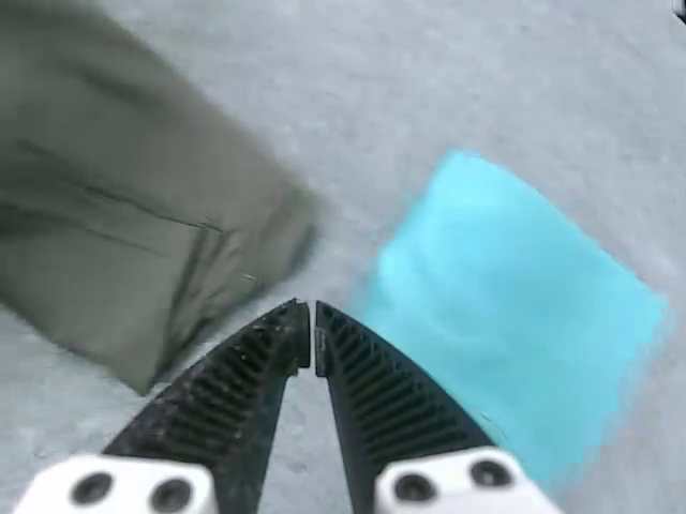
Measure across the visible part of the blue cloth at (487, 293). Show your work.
Physical span ≈ 17.1 cm
Opposite edges: (404, 221), (621, 409)
Apparent span = sqrt((621 - 404)^2 + (409 - 221)^2) = 287 px
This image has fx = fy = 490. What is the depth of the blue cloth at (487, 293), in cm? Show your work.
Distance from the camera = focal length * physical span / apparent span = 490 * 17.1 / 287 = 29.2 cm
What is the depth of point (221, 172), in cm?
26.9
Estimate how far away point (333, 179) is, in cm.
28.5
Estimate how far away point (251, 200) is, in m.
0.27
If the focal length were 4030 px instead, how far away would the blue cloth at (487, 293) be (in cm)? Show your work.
Distance from the camera = focal length * physical span / apparent span = 4030 * 17.1 / 287 = 240.1 cm
